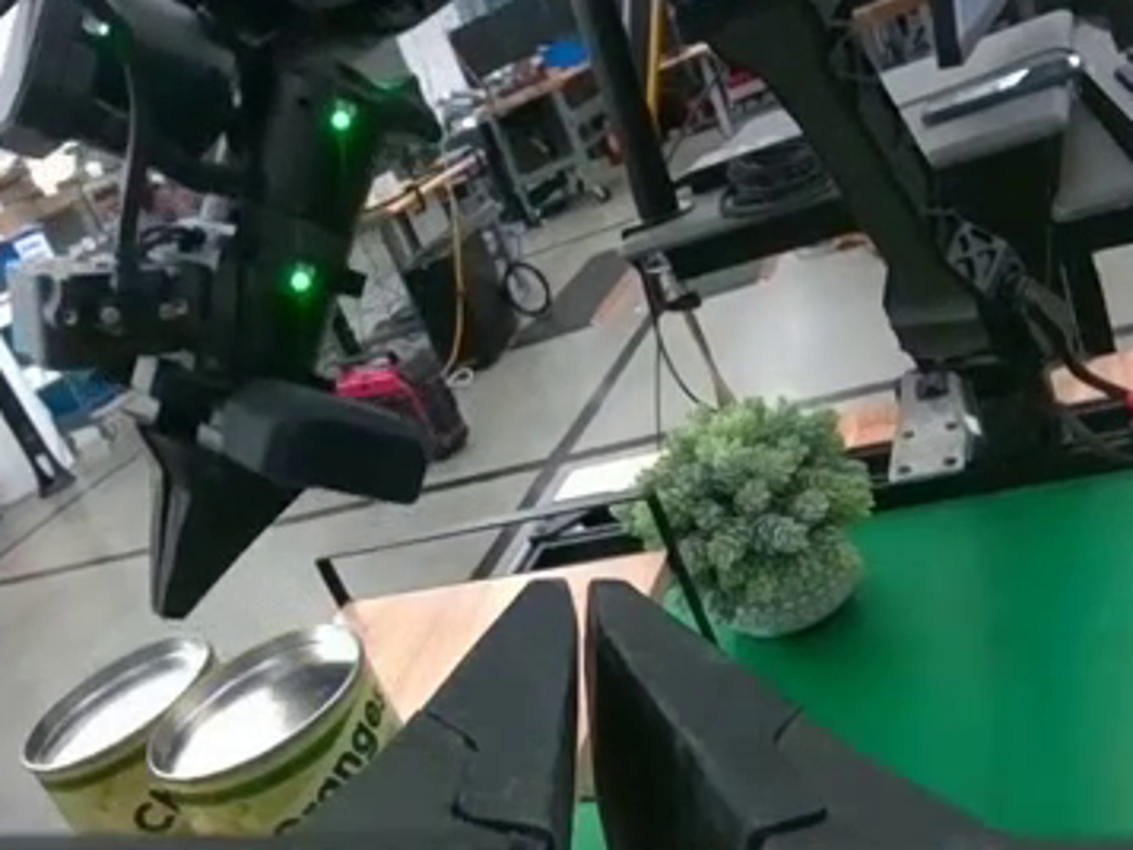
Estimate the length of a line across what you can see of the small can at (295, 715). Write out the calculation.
Real size ≈ 6.2 cm
Opposite edges: (180, 808), (364, 661)
Size in pixels = √((364 − 180)² + (808 − 661)²) = 236 px
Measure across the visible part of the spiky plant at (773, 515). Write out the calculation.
Real size ≈ 13.6 cm
Opposite edges: (718, 411), (827, 615)
Size in pixels = √((827 − 718)² + (615 − 411)²) = 231 px
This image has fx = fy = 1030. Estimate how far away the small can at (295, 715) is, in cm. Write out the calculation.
Distance from the camera = focal length × real size / size in pixels = 1030 × 6.2 / 236 = 27.1 cm
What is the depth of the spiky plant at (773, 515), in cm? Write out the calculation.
Distance from the camera = focal length × real size / size in pixels = 1030 × 13.6 / 231 = 60.6 cm
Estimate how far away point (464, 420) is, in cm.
429.6
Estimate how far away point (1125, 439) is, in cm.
65.8
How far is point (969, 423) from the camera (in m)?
0.72
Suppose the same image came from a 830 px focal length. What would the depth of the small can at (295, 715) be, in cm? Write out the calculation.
Distance from the camera = focal length × real size / size in pixels = 830 × 6.2 / 236 = 21.8 cm
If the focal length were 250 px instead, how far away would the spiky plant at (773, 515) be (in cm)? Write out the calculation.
Distance from the camera = focal length × real size / size in pixels = 250 × 13.6 / 231 = 14.7 cm
